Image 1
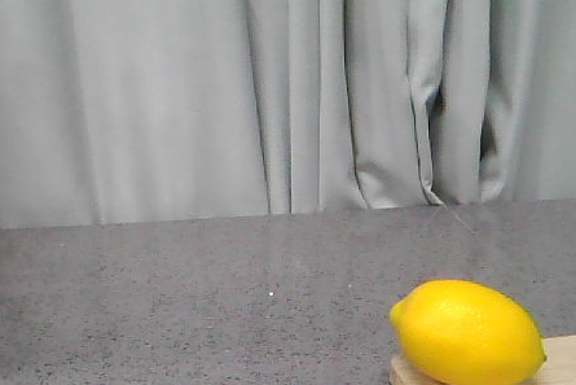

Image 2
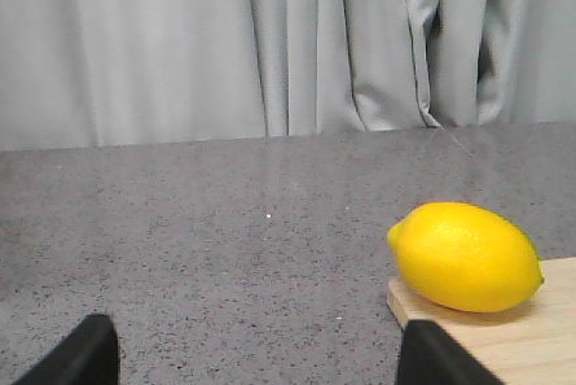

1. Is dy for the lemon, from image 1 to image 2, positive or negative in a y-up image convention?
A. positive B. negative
A
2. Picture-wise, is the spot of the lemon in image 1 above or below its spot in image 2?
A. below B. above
A
